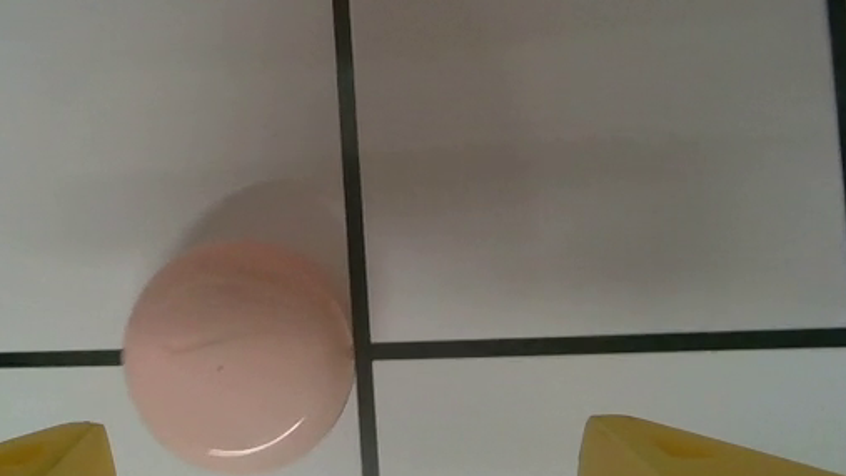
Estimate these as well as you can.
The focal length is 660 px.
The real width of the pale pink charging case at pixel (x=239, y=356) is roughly 5 centimeters.
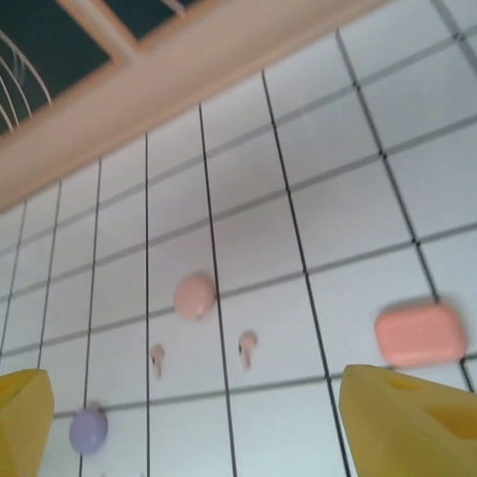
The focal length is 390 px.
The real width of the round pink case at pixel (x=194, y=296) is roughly 5 centimeters.
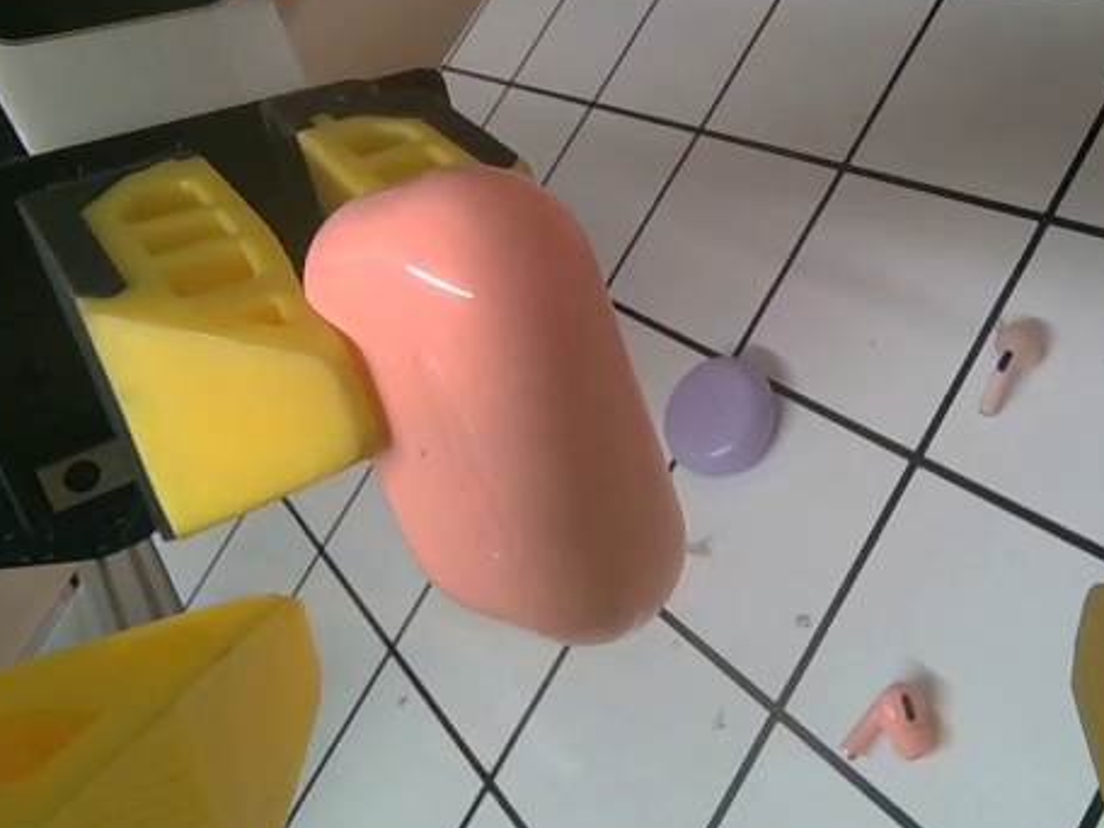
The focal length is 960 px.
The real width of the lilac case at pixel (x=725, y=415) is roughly 5 centimeters.
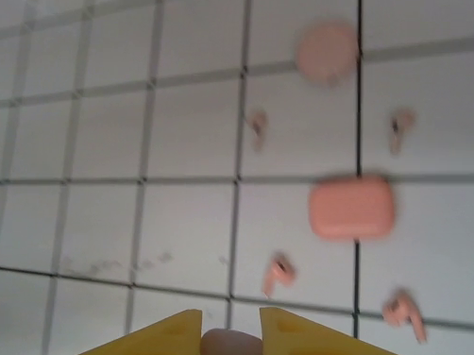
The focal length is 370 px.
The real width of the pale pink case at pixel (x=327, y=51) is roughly 5 centimeters.
